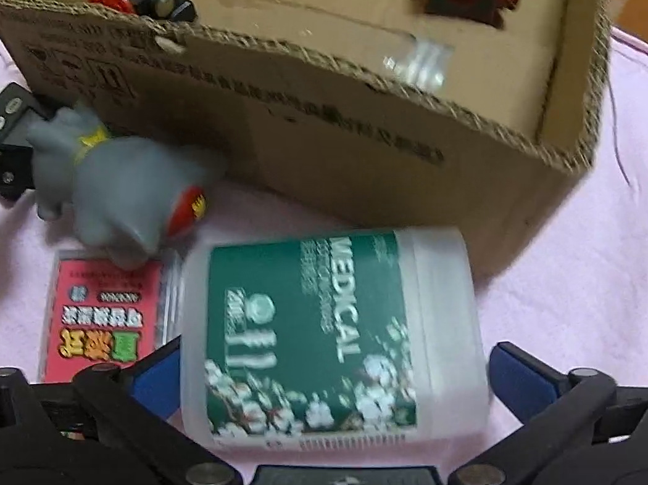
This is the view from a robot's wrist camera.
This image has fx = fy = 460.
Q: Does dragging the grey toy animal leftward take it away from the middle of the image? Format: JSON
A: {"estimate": "yes"}
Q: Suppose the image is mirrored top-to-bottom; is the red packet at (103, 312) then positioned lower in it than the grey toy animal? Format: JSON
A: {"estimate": "no"}
